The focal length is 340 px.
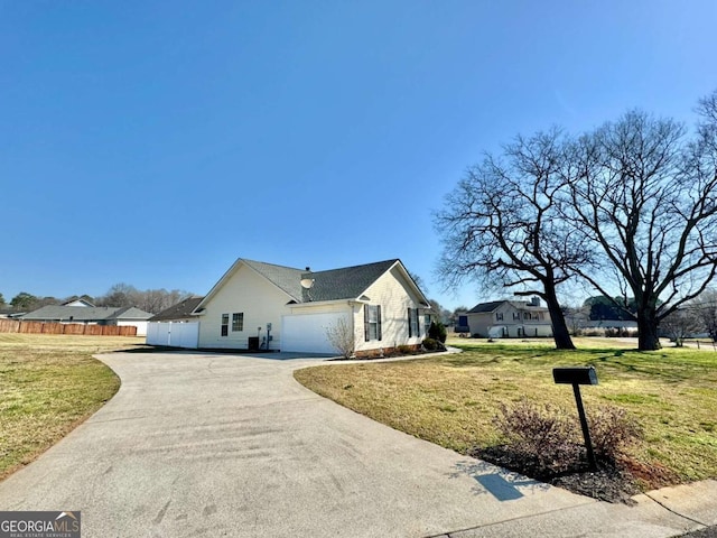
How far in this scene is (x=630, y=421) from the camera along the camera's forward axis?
4863mm

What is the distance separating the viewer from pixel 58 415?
588cm

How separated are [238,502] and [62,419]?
15.4 feet

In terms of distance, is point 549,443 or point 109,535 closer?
point 109,535

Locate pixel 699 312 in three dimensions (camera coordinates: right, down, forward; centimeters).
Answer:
(3811, 482, 3747)

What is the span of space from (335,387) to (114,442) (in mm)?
4812

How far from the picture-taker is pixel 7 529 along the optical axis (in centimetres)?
277

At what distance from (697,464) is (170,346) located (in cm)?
2857

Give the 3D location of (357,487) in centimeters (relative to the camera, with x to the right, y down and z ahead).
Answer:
(-1, 219, 336)

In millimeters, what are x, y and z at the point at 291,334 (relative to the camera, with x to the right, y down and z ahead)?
(-3767, 3704, 18953)

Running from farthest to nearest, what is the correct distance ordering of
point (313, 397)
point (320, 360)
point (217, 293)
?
1. point (217, 293)
2. point (320, 360)
3. point (313, 397)

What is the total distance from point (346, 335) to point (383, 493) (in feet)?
43.3

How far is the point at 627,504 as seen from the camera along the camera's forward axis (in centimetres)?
303

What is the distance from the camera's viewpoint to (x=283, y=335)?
1925 centimetres

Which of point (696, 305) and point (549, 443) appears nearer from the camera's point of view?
point (549, 443)

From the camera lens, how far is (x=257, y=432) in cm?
518

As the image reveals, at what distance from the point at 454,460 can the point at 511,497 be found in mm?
952

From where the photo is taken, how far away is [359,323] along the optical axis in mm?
17656

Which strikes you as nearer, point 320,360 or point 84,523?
point 84,523

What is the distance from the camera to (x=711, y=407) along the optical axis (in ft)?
22.3

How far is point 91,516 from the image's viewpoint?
9.36ft

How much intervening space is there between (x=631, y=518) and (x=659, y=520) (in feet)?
0.68

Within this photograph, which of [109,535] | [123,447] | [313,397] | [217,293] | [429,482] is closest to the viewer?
[109,535]
